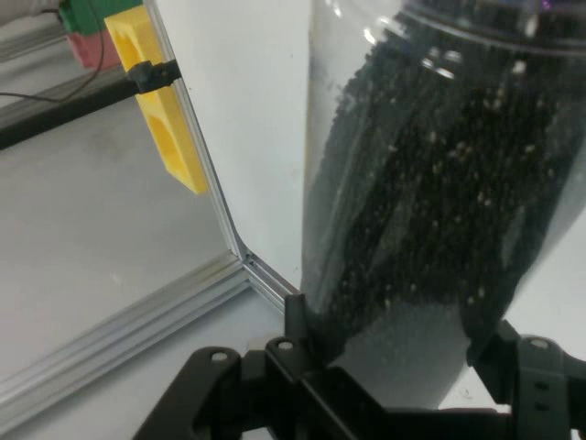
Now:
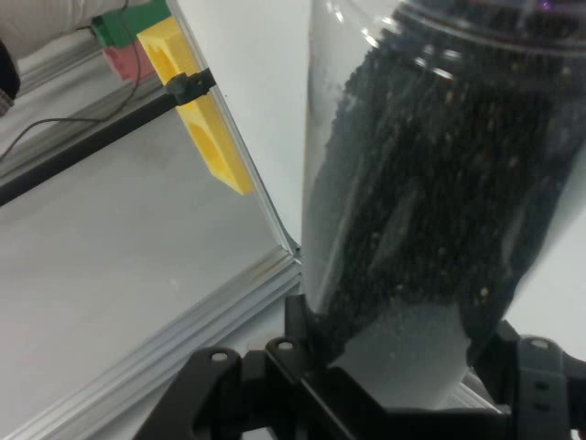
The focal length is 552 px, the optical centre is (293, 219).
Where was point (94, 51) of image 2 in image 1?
[58, 37]
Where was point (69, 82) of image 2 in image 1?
[27, 64]
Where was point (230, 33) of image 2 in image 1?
[200, 24]
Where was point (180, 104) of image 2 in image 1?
[142, 92]
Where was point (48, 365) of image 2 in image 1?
out of view
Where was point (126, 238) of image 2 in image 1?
[70, 229]
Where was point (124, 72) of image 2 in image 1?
[86, 60]
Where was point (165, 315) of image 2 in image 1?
[102, 311]
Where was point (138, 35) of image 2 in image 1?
[106, 19]
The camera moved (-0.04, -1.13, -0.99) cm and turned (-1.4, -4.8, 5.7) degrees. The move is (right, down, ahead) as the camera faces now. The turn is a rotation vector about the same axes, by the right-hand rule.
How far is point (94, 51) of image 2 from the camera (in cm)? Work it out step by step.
Match in image 1: (58, 37)
Lens distortion: small
Without the rotation = (58, 37) rotated by (1.4, 4.8, -5.7) degrees = (92, 50)
Parallax in x = 92 − 94 = -2 px, too small to triangulate
Depth by eye ≈ 247.1 cm
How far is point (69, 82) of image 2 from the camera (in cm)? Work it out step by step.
Match in image 1: (27, 64)
Lens distortion: small
Without the rotation = (27, 64) rotated by (1.4, 4.8, -5.7) degrees = (66, 80)
Parallax in x = 66 − 69 = -3 px, too small to triangulate
Depth by eye ≈ 228.3 cm
